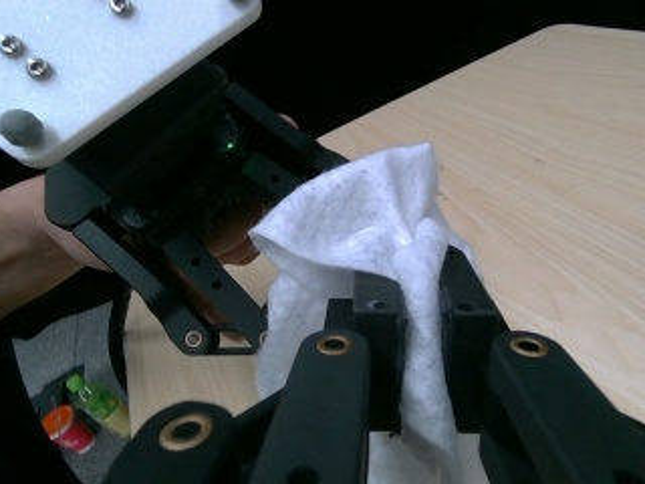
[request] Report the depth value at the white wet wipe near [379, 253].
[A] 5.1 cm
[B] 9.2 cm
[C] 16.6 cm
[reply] [B]
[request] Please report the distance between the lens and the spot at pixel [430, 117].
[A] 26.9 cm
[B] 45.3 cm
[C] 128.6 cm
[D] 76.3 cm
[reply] [B]
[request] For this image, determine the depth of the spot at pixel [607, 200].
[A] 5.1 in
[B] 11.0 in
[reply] [B]
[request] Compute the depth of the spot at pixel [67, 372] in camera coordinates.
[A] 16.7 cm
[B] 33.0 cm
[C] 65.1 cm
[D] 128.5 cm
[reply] [D]
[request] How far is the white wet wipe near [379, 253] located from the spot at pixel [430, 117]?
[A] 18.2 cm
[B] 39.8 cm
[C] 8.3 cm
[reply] [B]
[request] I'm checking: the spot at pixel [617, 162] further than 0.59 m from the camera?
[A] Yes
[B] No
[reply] [B]
